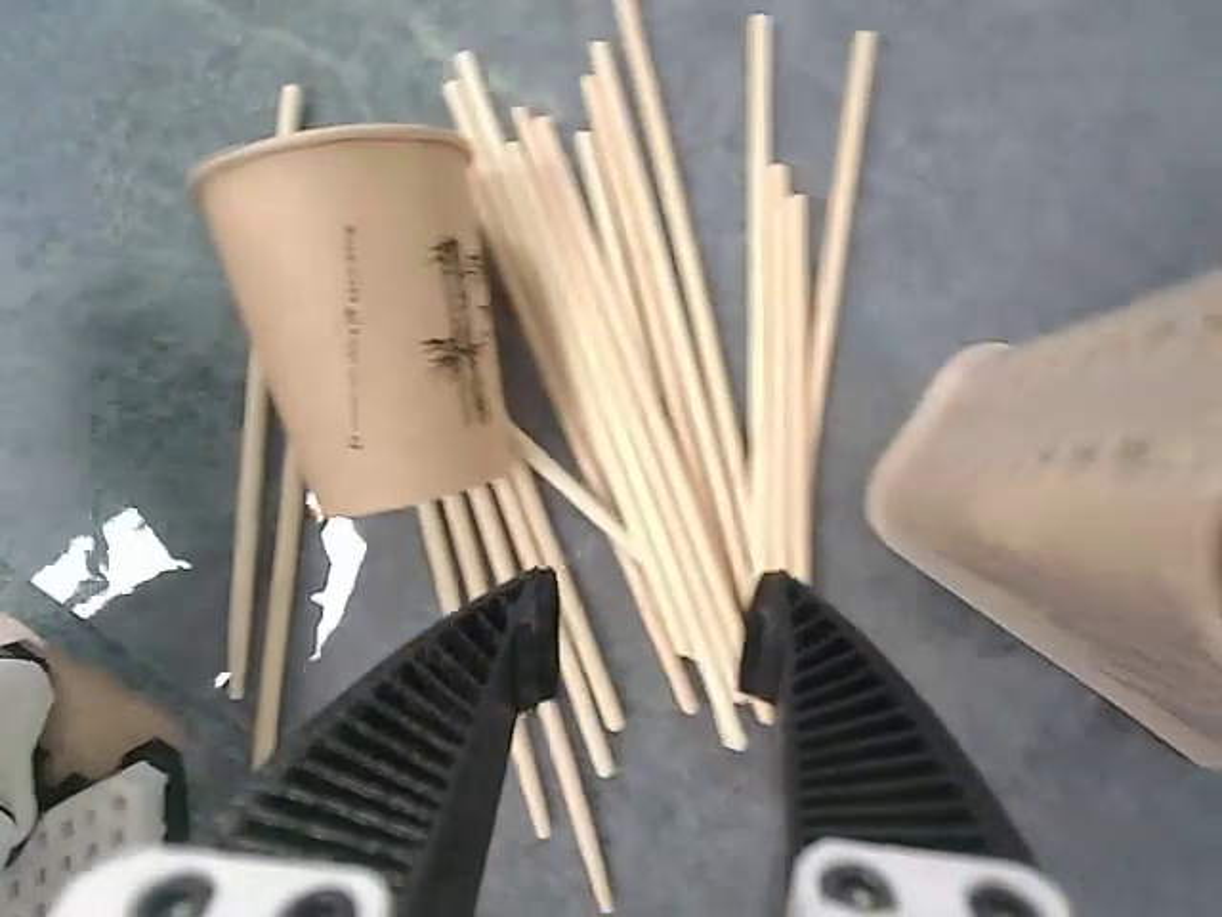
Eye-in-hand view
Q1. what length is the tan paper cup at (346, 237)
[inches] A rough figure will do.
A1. That's around 3 inches.

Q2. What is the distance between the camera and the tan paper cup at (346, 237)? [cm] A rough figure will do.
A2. 20 centimetres from the camera.

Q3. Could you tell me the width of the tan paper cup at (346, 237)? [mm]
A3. The tan paper cup at (346, 237): about 58 millimetres.

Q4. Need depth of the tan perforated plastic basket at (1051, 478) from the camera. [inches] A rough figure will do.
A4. Depth: 6 inches.

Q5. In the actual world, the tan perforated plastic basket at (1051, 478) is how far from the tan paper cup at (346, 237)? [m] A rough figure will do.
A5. Somewhere around 0.16 metres.

